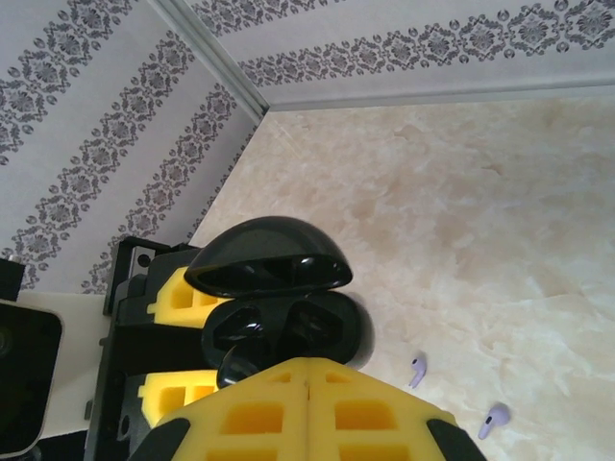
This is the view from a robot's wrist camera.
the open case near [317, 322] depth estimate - 0.100 m
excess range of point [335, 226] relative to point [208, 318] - 0.453 m
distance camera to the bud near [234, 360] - 0.095 m
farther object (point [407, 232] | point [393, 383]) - point [407, 232]
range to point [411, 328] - 0.429 m
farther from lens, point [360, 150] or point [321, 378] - point [360, 150]
